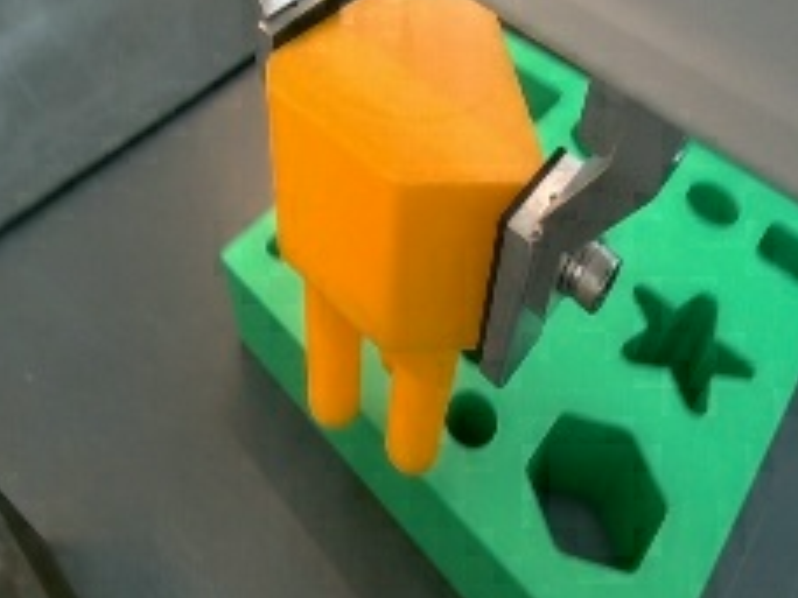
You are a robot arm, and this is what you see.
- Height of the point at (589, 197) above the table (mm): 177
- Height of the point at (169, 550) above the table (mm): 0
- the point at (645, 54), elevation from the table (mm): 208
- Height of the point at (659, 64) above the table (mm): 208
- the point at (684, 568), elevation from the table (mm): 50
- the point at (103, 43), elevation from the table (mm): 39
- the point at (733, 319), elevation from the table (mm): 50
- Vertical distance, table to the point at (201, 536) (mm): 0
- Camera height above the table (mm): 243
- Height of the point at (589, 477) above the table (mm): 18
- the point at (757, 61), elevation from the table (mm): 212
